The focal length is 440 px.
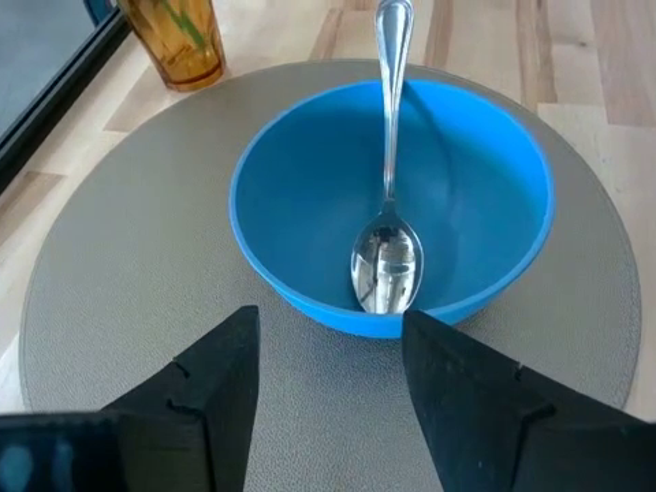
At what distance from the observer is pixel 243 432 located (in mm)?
85

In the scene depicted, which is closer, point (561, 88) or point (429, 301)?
point (429, 301)

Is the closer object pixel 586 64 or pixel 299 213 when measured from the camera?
pixel 299 213

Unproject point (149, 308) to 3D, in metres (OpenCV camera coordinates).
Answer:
(-0.112, 0.039, 0.269)

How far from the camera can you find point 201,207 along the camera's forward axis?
12.26 inches

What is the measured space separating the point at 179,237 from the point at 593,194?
10.50 inches

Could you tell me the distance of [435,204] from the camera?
0.273 meters

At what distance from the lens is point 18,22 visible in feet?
7.622

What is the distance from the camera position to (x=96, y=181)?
33.8 cm

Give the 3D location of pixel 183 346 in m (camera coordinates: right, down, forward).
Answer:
(-0.085, 0.059, 0.253)

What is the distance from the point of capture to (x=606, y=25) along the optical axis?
0.376m

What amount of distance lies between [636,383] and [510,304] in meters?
0.065

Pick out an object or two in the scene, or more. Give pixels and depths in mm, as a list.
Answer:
- spoon (390,164): 248 mm
- blue bowl (291,179): 255 mm

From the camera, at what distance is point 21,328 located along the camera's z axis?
27.0 cm

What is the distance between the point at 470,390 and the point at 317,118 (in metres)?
0.208

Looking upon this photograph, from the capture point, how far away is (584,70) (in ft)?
1.142

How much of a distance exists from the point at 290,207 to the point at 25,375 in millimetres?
190
